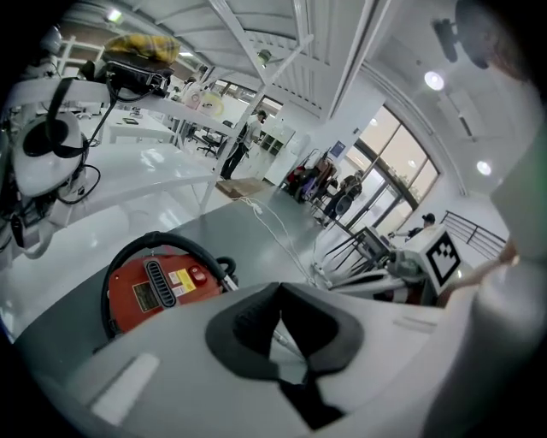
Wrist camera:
Find the real distance, not the image one, between the surface at [341, 114] and the surface at [294, 168]. Give it in m.
Answer:
Approx. 2.35 meters
Of the surface at [317, 263] and the surface at [289, 164], which sits deeper in the scene?
Answer:
The surface at [289, 164]
I need to know: is the surface at [331, 111] over 6 meters from the camera? Reply YES or NO.
Answer:
NO
The surface at [209, 224] is how far from the camera in m?
Answer:
Approx. 1.02 meters
How far away does the surface at [329, 187] sit from the point where this was shot in m?
Answer:
Approx. 3.32 meters
Can you tell how far the surface at [341, 114] is from the camera in m?
Answer:
Approx. 3.08 meters
Compute the depth of the surface at [294, 168] in camera coordinates. Give it in m.
Answer:
Approx. 3.66 meters
